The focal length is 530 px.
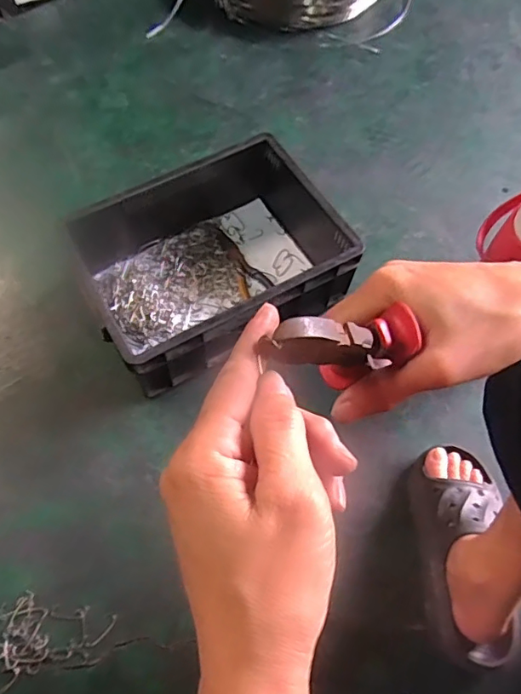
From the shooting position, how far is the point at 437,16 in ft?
3.678

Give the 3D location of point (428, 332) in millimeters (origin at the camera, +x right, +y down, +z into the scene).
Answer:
(75, -5, 242)

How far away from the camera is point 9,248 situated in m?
0.808

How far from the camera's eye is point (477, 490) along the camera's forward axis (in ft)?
1.963

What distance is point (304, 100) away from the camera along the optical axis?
1.008 meters

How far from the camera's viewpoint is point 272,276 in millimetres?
797

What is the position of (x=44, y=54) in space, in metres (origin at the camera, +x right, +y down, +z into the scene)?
(-0.434, -0.575, 1.091)

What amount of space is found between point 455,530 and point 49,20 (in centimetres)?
120.4

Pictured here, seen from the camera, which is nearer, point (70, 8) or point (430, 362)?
point (430, 362)

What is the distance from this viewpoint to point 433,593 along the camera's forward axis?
56.4 centimetres

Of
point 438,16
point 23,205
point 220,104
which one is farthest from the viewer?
point 438,16

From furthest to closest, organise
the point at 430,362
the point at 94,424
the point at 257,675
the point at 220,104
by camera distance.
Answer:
the point at 220,104, the point at 94,424, the point at 430,362, the point at 257,675

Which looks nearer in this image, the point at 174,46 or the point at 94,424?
the point at 94,424

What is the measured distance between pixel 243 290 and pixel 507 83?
67.8 centimetres

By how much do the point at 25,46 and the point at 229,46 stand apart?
1.347ft

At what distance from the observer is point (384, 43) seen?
1.067 m

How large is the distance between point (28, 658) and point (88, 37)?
1.193 meters

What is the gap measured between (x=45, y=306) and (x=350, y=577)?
562 millimetres

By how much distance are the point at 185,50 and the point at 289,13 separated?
21.5 cm

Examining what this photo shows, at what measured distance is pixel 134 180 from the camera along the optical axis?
90.0 centimetres

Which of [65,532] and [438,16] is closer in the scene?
[65,532]

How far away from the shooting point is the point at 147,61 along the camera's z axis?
3.414ft

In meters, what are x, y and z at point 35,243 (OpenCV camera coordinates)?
(-0.347, -0.153, 0.810)
